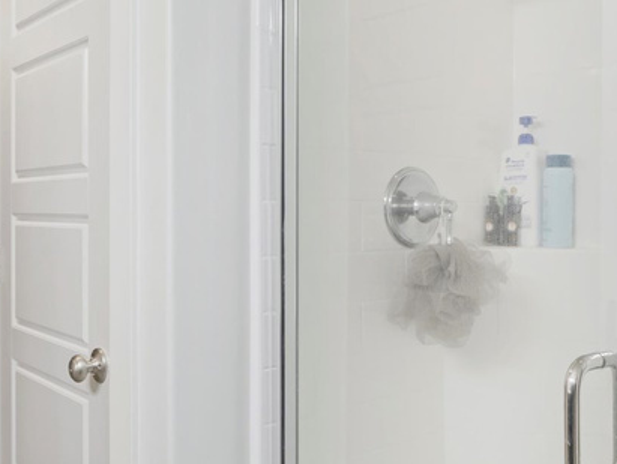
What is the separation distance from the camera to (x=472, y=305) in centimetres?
136

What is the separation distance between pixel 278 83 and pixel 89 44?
1.40 ft

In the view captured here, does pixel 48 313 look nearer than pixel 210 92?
No

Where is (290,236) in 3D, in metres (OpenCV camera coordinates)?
(-0.03, 0.01, 1.48)

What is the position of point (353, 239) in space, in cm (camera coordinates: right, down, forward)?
(8, 1, 143)

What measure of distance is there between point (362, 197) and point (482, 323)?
0.31 metres

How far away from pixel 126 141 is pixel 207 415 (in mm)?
523

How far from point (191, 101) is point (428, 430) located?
0.73 metres

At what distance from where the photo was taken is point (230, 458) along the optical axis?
145 cm

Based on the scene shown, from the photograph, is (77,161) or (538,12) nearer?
(538,12)

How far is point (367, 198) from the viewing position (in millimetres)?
1416

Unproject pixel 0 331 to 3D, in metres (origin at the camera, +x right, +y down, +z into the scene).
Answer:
(-0.81, 0.26, 2.05)

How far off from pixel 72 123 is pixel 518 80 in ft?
3.11

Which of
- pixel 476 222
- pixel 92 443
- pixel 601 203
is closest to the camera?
pixel 601 203

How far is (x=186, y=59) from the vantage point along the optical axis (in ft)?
4.51

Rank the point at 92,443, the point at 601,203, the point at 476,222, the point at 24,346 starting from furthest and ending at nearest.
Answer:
1. the point at 24,346
2. the point at 92,443
3. the point at 476,222
4. the point at 601,203

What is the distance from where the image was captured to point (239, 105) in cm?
146

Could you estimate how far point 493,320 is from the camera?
4.35ft

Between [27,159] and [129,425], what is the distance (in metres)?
0.77

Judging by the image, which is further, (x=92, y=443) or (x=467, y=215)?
(x=92, y=443)

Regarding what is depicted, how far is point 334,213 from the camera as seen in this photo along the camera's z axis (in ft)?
4.75

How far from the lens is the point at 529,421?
1270mm

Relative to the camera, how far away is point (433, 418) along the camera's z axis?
1.43 metres
